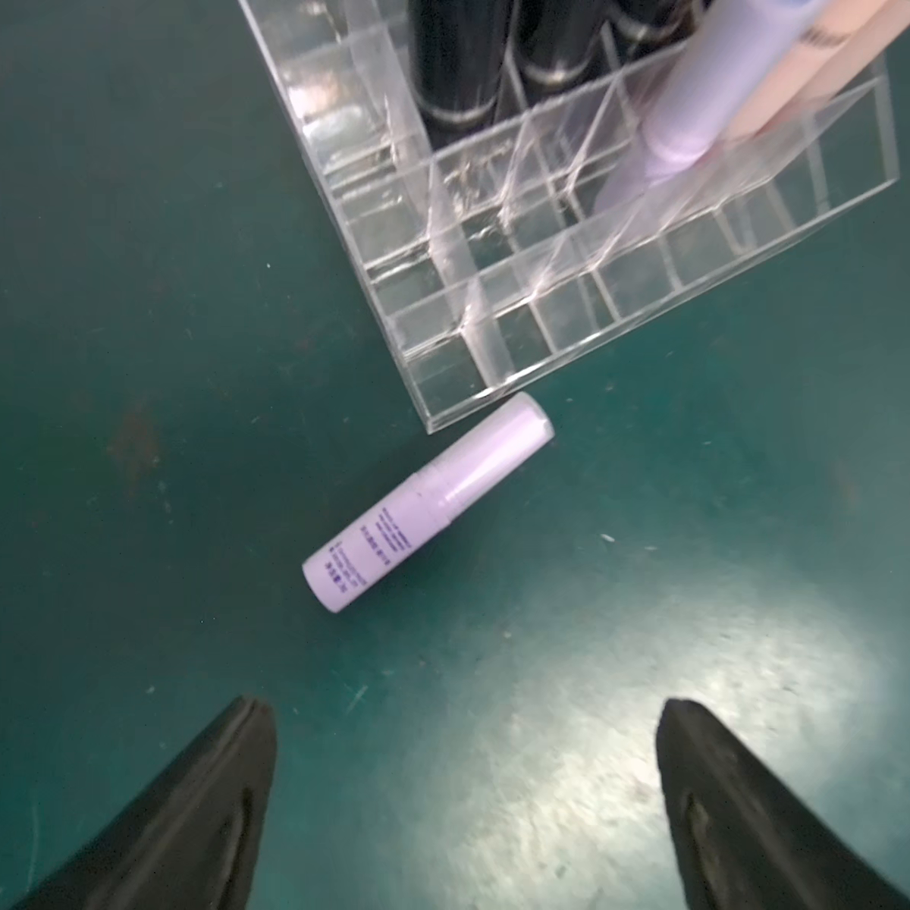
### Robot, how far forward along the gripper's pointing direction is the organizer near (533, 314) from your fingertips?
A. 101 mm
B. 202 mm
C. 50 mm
A

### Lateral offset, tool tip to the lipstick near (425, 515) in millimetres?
left 12 mm

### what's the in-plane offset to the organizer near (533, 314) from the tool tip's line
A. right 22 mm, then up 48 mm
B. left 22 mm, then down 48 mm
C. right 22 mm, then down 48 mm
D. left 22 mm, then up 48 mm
A

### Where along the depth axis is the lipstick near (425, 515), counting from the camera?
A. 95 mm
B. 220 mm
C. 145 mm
C

